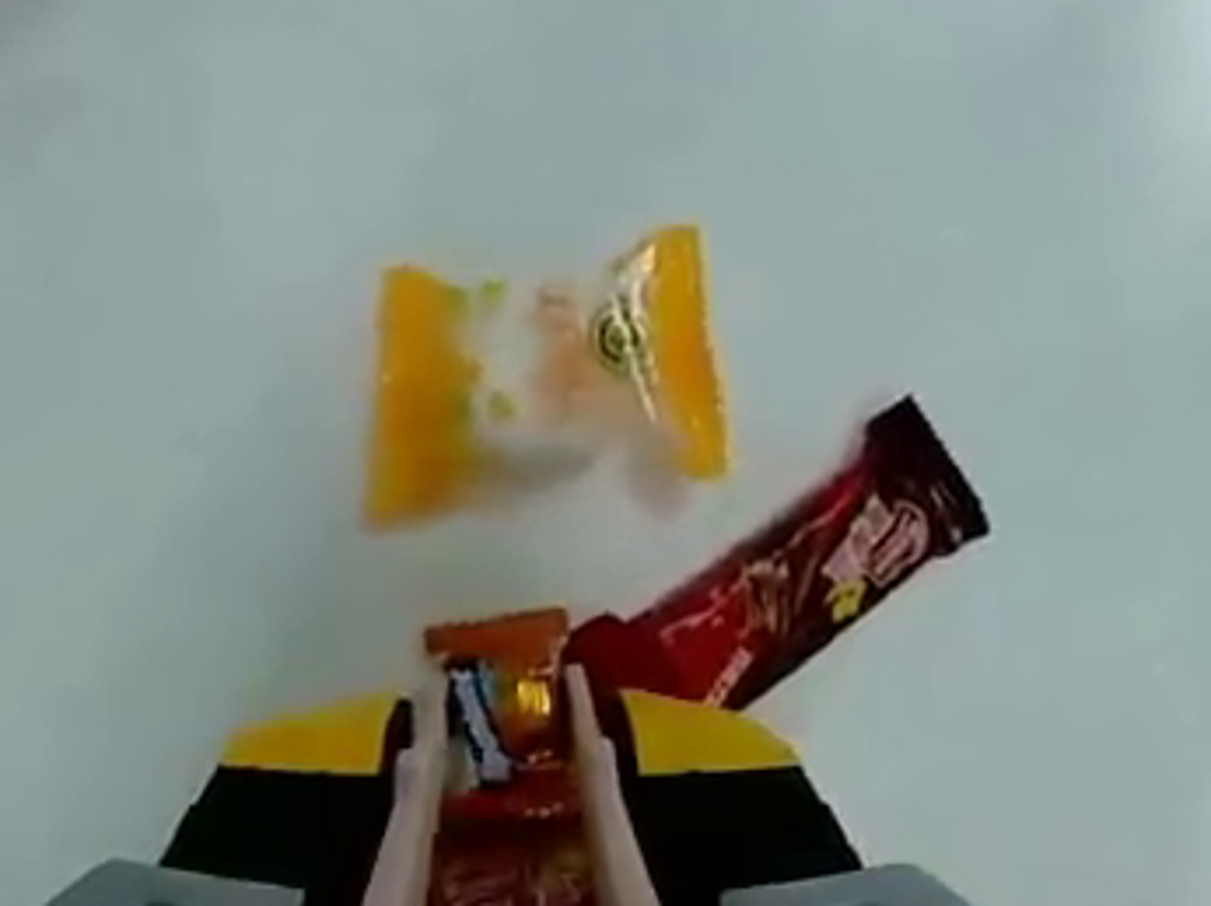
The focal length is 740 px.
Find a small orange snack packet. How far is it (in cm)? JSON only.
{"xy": [509, 383], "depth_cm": 13.8}
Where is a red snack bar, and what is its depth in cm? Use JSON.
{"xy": [750, 617], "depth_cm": 13.0}
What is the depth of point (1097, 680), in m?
0.133
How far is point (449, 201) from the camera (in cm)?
17.4
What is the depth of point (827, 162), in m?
0.181
